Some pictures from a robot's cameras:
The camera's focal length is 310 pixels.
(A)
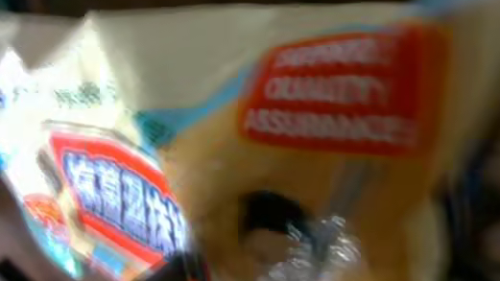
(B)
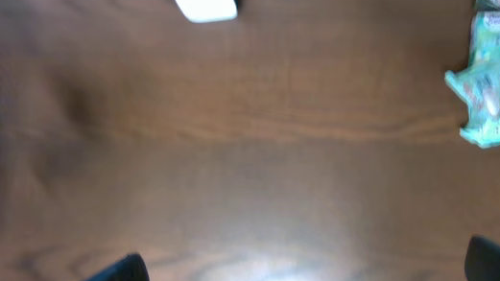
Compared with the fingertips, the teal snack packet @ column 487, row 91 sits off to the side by 10 in right.
